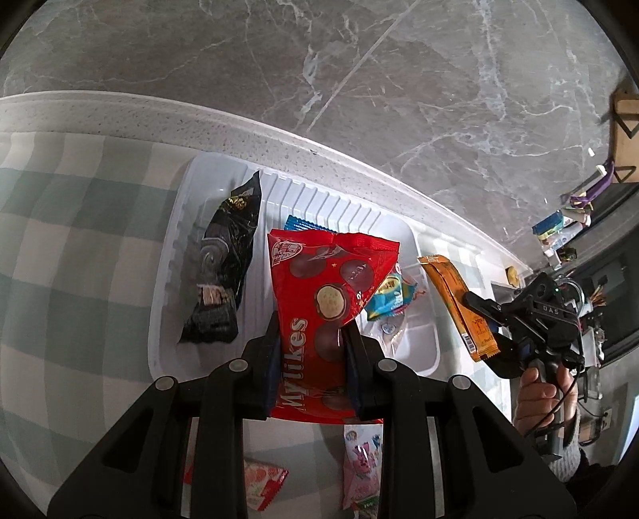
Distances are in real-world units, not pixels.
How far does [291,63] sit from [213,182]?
4.81 inches

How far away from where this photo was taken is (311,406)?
90 millimetres

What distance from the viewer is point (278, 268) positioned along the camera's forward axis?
108mm

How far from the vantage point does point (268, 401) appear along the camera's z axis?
0.068m

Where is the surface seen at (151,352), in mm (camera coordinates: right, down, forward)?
(-90, 52, 112)

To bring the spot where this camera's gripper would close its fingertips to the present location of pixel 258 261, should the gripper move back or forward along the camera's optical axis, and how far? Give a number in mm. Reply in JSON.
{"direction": "forward", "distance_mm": 75}

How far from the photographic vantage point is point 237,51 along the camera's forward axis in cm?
13.3

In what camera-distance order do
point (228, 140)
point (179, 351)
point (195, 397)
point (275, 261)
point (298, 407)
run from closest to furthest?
point (195, 397) < point (298, 407) < point (275, 261) < point (179, 351) < point (228, 140)

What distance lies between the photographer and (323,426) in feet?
0.557

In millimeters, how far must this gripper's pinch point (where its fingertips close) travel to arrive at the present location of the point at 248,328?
68

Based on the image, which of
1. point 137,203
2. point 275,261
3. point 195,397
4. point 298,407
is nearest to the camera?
point 195,397

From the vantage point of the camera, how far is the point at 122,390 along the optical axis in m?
0.109

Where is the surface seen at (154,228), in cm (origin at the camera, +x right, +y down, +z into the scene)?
(-12.4, -2.5, 16.8)

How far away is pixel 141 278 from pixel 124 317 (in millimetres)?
32

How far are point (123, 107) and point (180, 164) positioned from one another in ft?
0.270

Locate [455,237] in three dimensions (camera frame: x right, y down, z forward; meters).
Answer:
(0.269, -0.042, 0.413)

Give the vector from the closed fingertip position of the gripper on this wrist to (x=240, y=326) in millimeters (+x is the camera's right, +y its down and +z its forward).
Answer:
(-52, 14, 44)

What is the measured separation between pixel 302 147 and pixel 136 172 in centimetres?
15.6

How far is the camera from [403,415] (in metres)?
0.053

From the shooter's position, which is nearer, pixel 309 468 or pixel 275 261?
pixel 275 261

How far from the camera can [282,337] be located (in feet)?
0.311

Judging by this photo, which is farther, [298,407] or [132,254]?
[132,254]

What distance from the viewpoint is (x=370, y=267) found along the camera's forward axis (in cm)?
11.5

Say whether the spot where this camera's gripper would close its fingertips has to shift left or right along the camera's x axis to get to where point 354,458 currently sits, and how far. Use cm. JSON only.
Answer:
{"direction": "right", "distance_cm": 3.4}

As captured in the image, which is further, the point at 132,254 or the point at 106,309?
the point at 132,254

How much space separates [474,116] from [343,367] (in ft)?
0.899
